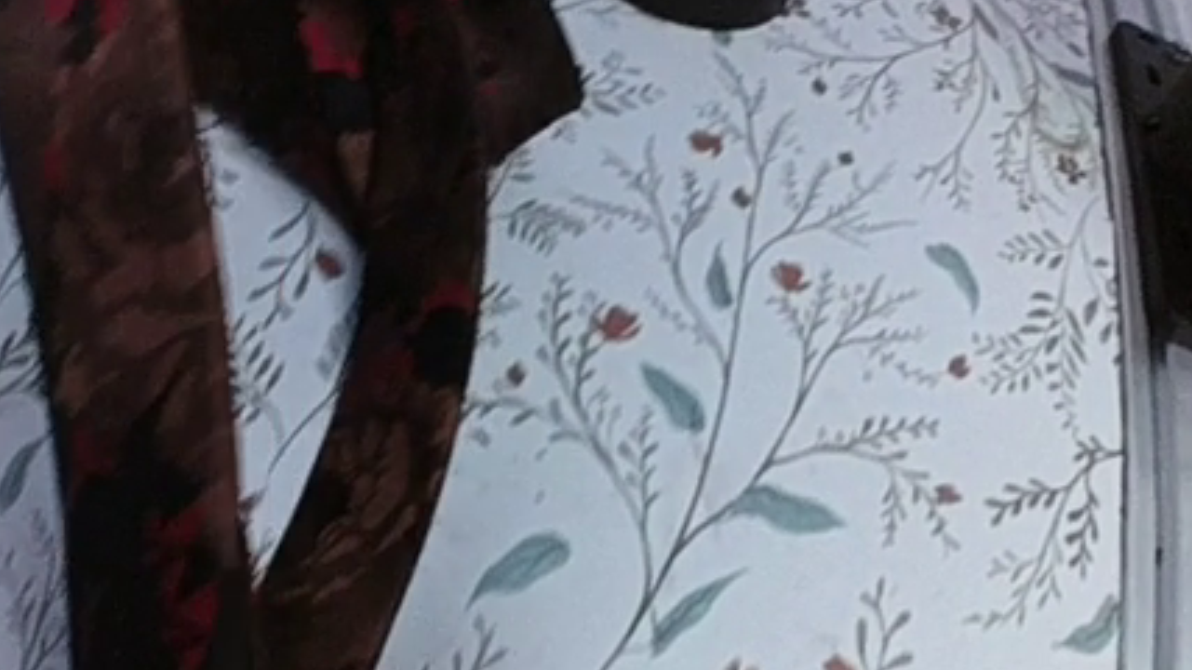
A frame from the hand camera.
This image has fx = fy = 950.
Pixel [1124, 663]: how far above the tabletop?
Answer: 0.0 cm
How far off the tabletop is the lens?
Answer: 20.3 cm
